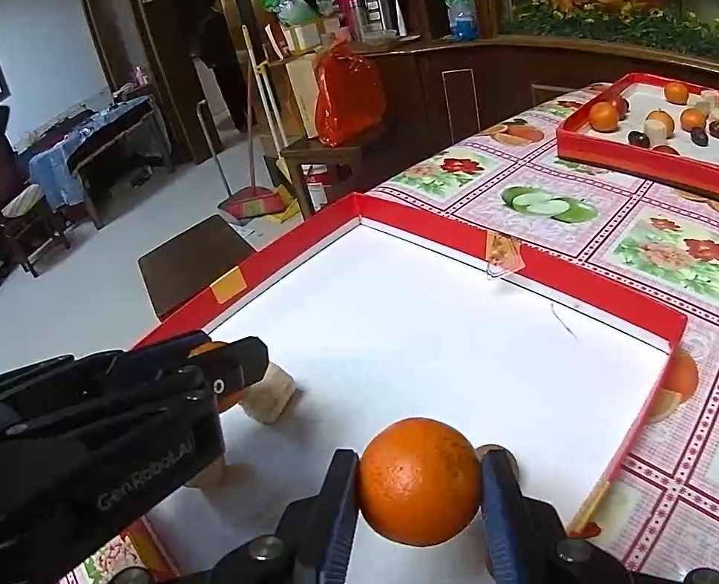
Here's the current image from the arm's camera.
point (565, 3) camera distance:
0.93 m.
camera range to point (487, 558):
0.13 m.
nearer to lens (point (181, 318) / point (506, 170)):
Point (181, 318).
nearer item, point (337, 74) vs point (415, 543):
Point (415, 543).
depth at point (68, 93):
3.19 m.
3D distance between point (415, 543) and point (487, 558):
0.06 m.
